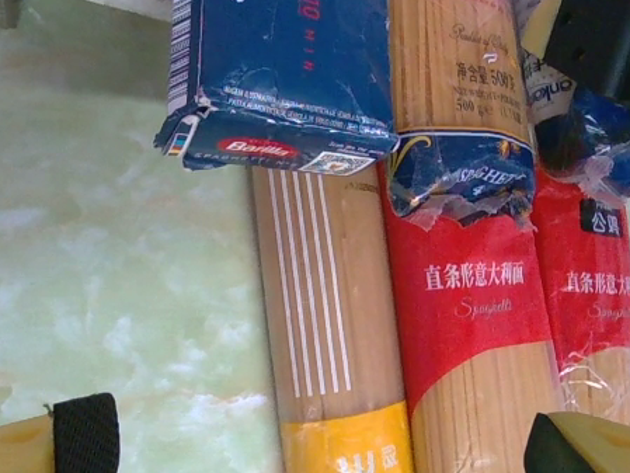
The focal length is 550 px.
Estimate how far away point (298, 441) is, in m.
0.234
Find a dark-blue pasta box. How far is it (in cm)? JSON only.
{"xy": [279, 21], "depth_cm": 16.3}
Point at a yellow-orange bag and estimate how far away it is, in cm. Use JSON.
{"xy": [336, 360], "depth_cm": 23.8}
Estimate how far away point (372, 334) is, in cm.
25.1
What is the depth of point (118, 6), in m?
0.193
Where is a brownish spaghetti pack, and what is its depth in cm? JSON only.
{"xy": [455, 21], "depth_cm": 22.3}
